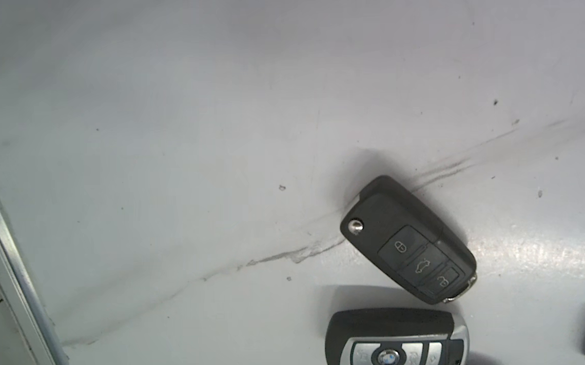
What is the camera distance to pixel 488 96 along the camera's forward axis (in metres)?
0.127

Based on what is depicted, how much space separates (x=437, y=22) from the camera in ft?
0.405

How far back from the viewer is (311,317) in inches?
7.38

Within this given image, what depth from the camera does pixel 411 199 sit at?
0.469 ft

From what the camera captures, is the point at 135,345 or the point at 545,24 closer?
the point at 545,24

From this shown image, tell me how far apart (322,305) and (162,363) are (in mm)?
104

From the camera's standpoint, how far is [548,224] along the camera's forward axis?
139 millimetres

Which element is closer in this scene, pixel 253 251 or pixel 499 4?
pixel 499 4

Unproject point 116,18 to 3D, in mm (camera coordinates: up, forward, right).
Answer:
(57, 152, -62)

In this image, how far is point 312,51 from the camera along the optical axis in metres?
0.138

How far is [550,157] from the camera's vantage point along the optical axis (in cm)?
12.9

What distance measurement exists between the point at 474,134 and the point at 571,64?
1.72 inches

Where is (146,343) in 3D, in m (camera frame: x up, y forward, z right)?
(-0.086, 0.216, -0.078)

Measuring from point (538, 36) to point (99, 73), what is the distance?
6.79 inches

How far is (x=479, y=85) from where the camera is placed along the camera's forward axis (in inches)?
5.00

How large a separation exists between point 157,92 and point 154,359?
0.146 meters

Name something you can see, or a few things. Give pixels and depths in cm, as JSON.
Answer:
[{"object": "table", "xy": [191, 52], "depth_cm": 15.0}]

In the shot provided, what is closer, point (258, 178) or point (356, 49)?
point (356, 49)
